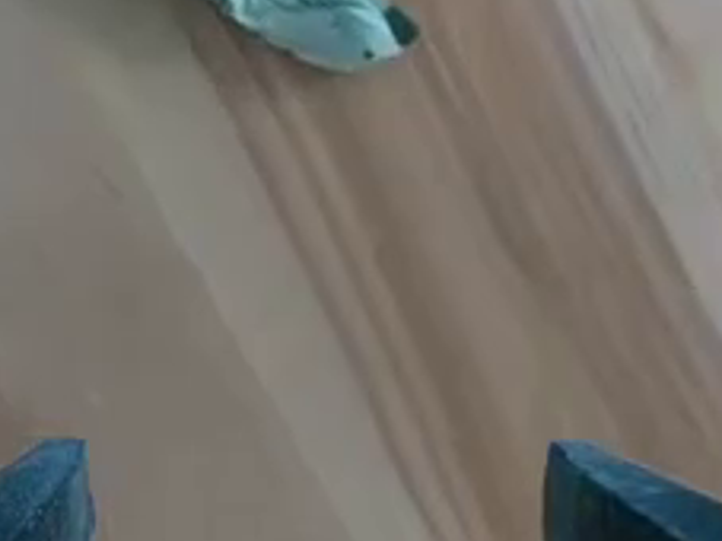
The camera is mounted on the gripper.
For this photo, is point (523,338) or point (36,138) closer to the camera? point (36,138)
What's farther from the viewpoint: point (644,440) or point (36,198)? point (644,440)
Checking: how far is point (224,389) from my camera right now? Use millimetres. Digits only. 169
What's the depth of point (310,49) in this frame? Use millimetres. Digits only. 166
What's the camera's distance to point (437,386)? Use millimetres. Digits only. 180
